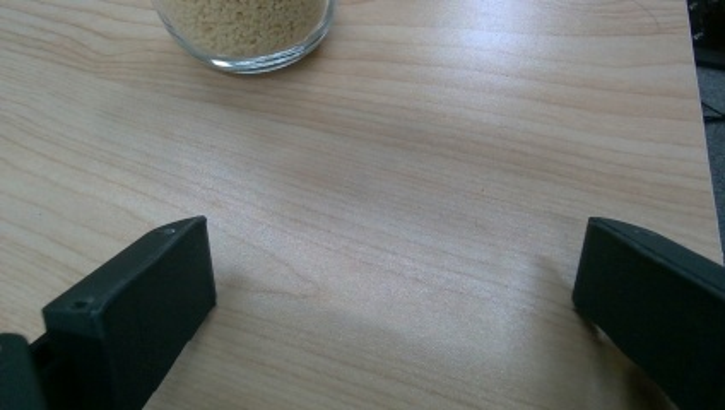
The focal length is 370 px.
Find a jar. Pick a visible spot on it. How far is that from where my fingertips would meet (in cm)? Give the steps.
Where the fingertips would meet: pixel (391, 226), depth: about 11.2 cm
Jar: pixel (248, 36), depth: about 11.1 cm
Forward = object depth - fingertip depth = 11.1 - 11.2 = -0.1 cm
Right of the fingertips: about -4.3 cm
Down from the fingertips: about -5.7 cm
Total distance = sqrt(forward^2 + right^2 + down^2) = sqrt((-0.1)^2 + (-4.3)^2 + (-5.7)^2) = 7.1 cm
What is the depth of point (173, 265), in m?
0.07
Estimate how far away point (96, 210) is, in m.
0.11
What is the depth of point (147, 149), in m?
0.12
